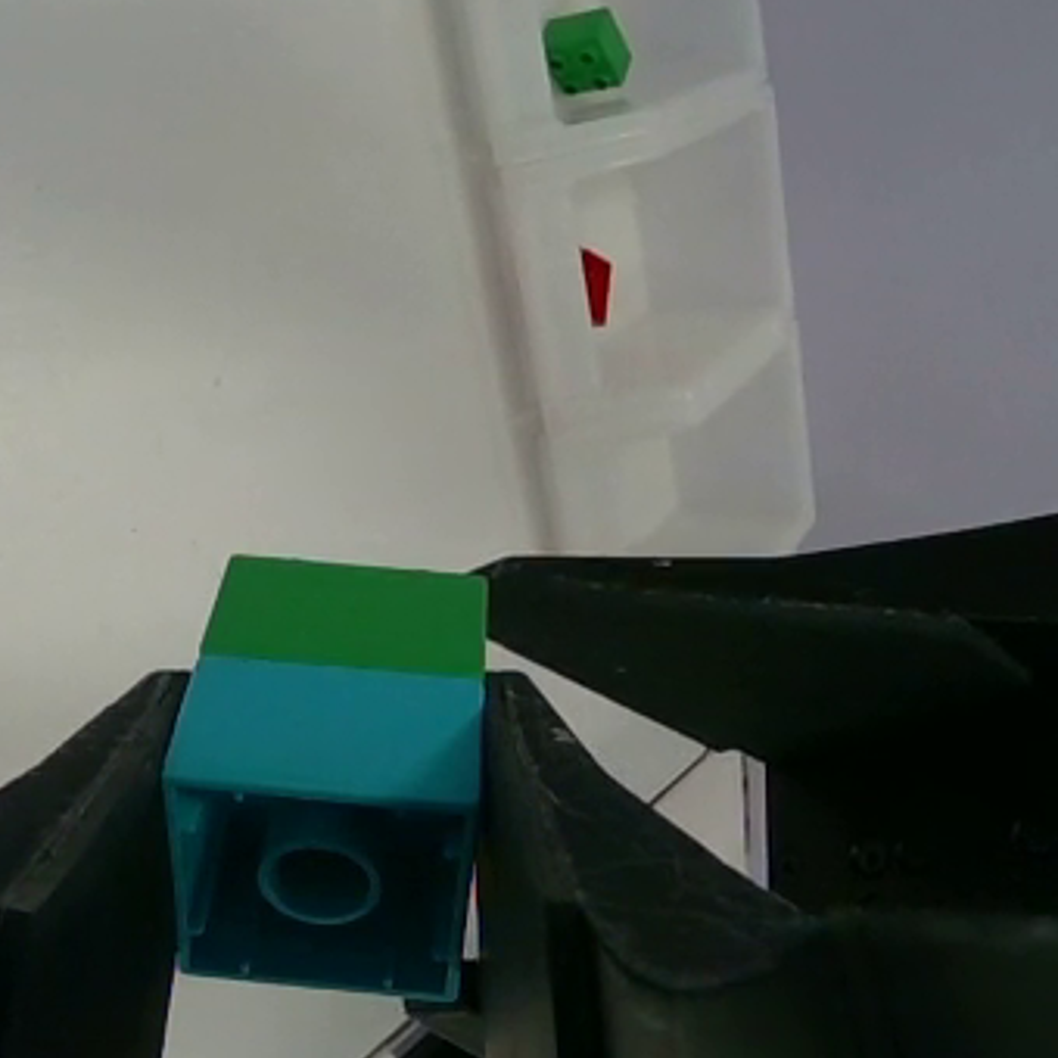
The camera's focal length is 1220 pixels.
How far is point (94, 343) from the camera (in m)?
0.377
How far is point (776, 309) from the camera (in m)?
0.629
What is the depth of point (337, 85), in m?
0.459
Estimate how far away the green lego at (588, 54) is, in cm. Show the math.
Actual span ≈ 3.5 cm
Opposite edges: (579, 12), (596, 88)
Apparent span = √((596 − 579)² + (88 − 12)²) = 78 px
Depth = focal length × actual span / apparent span = 1220 × 3.5 / 78 = 54.7 cm
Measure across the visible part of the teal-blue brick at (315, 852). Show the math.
Actual span ≈ 3.6 cm
Opposite edges: (302, 985), (334, 666)
Apparent span = √((334 − 302)² + (985 − 666)²) = 321 px
